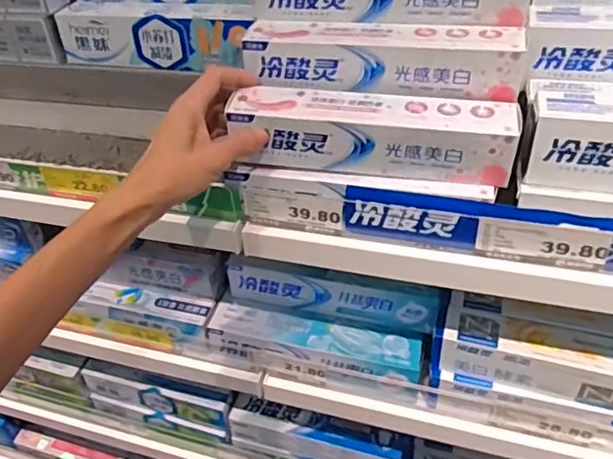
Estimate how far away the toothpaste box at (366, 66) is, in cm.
48.6
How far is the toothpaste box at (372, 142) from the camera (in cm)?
46.9
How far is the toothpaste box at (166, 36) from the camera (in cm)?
60.0
